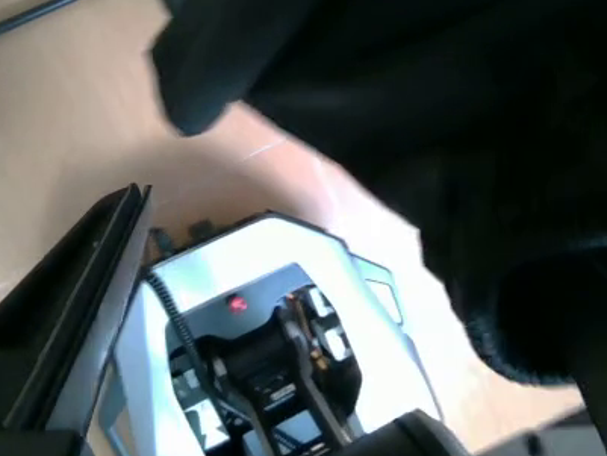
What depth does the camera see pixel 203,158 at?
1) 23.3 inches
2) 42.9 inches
2
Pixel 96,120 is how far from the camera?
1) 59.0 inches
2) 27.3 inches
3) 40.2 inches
3
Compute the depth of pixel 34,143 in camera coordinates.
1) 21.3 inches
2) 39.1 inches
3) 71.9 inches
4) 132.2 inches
2
